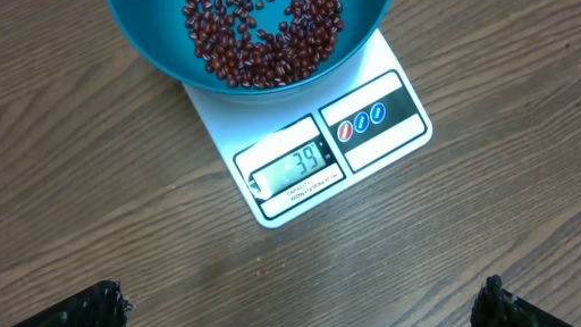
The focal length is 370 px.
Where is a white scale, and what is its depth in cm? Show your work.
Location: (304, 144)
Endpoints: (223, 160), (399, 65)
Size in pixels = √((399 - 223)² + (160 - 65)²) = 200 px
Physical size ≈ 15.1 cm
Depth = focal length · physical size / size in pixels = 370 · 15.1 / 200 = 27.9 cm
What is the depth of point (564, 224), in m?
0.290
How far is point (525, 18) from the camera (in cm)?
31.0
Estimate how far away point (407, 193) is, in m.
0.292
